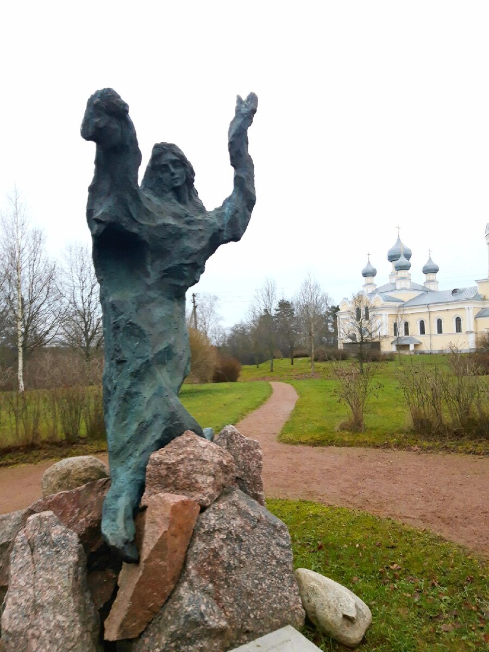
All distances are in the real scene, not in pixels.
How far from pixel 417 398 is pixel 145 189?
9.60m

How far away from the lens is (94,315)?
26.5 metres

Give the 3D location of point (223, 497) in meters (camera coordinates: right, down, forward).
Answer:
(-0.16, 1.25, 3.63)

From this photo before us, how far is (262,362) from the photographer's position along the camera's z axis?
153 ft

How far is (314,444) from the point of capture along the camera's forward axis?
1166 cm

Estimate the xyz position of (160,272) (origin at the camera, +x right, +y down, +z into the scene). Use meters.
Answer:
(-0.73, -0.46, 4.27)

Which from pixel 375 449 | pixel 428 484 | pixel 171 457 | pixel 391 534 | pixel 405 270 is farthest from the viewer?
pixel 405 270

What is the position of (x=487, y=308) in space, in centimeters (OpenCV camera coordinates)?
(2176, -153, 4447)

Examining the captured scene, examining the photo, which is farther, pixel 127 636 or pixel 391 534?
pixel 391 534

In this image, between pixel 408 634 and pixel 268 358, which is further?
pixel 268 358

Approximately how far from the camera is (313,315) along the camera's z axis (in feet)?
117

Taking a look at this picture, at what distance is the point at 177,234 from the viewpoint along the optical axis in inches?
171

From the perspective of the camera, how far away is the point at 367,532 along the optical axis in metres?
5.84

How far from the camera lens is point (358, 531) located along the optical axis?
590cm

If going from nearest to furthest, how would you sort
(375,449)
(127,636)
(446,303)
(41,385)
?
(127,636), (375,449), (41,385), (446,303)

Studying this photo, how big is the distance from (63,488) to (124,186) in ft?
9.43

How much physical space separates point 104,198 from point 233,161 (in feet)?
5.17

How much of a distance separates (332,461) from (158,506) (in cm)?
743

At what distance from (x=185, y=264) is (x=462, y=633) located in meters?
3.63

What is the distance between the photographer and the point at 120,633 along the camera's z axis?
301 centimetres

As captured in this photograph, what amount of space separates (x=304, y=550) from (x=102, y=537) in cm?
265

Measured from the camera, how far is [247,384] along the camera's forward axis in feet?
84.5
